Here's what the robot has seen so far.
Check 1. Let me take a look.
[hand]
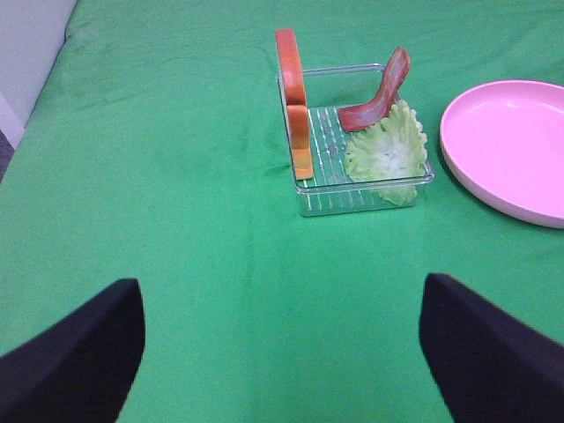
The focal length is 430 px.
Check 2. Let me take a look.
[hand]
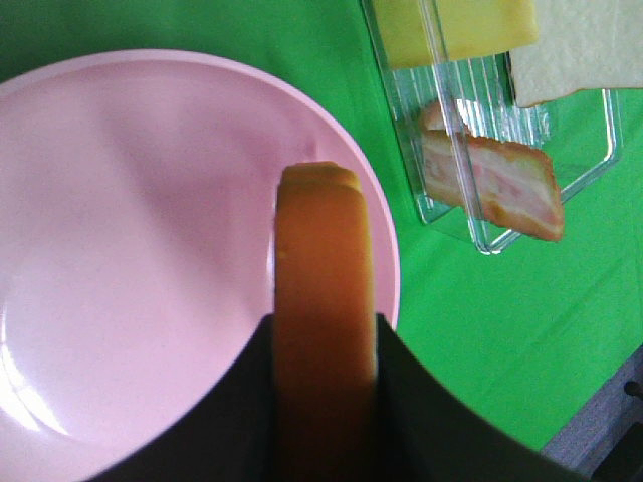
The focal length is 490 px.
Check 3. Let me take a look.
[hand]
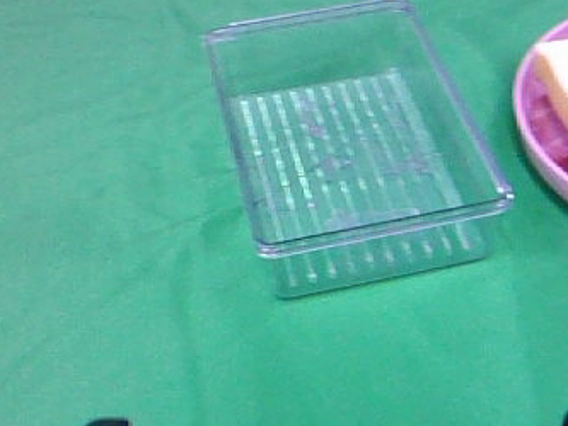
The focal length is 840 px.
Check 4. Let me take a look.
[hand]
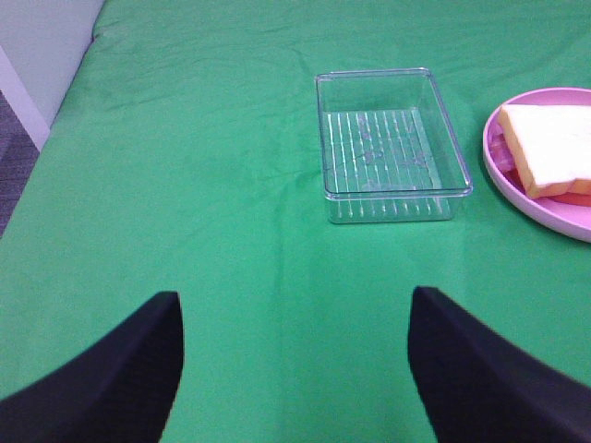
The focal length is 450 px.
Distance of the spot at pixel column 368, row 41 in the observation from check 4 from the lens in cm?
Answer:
65.4 cm
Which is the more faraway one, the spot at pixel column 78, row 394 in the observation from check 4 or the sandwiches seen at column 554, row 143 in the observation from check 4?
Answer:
The sandwiches seen at column 554, row 143 in the observation from check 4
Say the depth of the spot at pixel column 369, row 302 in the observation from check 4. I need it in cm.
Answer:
38.8 cm
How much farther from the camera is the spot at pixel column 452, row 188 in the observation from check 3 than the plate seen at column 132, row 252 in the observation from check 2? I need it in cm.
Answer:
29.4 cm
